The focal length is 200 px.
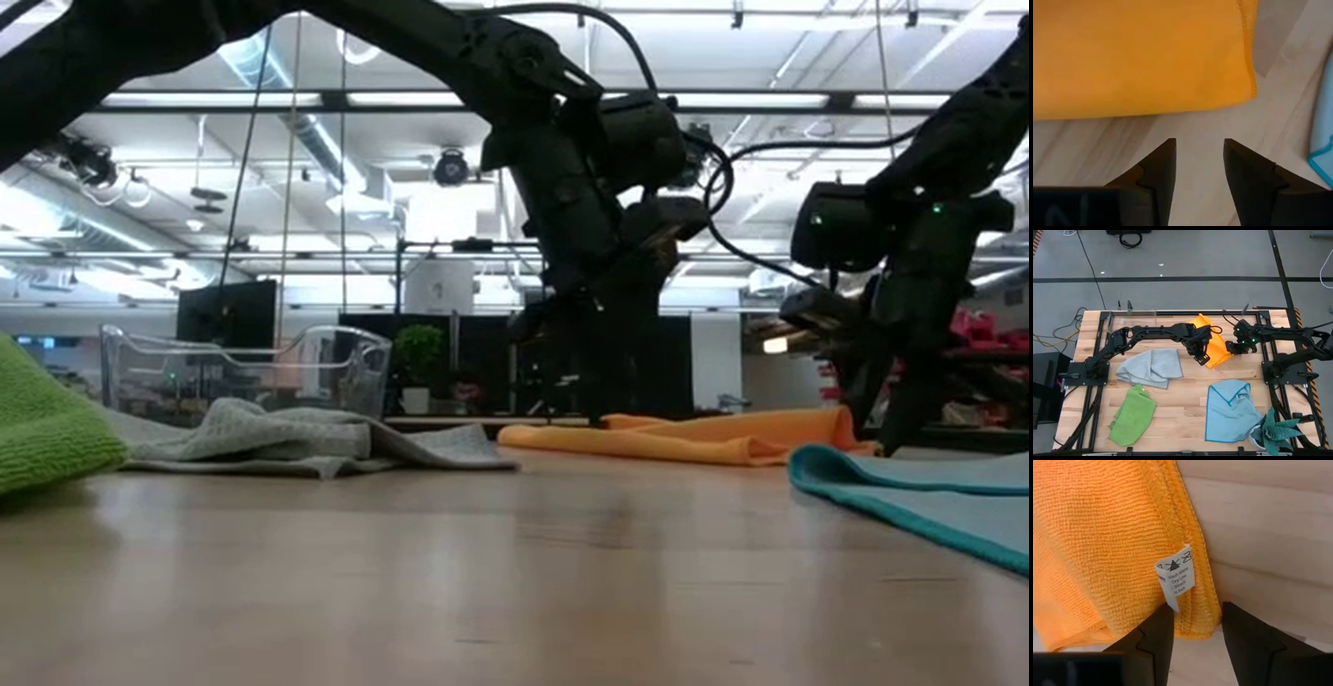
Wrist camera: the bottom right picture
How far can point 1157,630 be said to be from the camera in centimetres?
7.1

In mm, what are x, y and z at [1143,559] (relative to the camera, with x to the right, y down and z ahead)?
(-21, -7, 108)

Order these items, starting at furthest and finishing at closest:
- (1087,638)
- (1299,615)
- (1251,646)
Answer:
1. (1087,638)
2. (1299,615)
3. (1251,646)

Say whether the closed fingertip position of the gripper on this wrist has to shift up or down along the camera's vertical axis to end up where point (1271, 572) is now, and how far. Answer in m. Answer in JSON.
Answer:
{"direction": "up", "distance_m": 0.020}

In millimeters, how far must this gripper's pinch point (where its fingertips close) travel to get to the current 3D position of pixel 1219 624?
14

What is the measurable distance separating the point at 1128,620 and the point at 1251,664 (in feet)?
0.224

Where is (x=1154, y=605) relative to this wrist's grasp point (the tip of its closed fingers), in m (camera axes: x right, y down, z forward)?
(-0.026, -0.001, 0.004)

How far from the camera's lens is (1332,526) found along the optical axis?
0.265ft

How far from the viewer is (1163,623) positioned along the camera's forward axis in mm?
78

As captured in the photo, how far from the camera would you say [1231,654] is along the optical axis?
9.1 cm

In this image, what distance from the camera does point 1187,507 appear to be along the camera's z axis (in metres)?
0.098

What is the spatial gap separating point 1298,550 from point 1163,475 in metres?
0.070

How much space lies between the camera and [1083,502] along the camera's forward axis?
10.7 centimetres

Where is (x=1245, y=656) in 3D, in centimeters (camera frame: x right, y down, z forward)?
(2.4, 3.2, 7.8)

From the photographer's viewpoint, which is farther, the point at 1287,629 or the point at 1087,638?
the point at 1087,638

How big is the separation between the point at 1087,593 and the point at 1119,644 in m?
0.065

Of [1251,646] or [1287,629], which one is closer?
[1251,646]

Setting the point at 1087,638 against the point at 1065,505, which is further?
the point at 1087,638

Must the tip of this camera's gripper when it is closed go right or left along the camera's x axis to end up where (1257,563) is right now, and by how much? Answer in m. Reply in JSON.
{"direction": "right", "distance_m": 0.026}

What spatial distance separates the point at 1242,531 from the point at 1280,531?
1.6 centimetres

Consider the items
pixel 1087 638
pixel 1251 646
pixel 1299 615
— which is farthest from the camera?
pixel 1087 638

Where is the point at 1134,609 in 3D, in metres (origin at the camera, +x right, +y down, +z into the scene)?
(-0.027, 0.020, 0.113)

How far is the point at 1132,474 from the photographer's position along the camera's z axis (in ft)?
0.330

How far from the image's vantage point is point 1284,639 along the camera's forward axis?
0.067m

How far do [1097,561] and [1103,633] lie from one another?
2.22 inches

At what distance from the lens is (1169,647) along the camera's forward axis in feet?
0.285
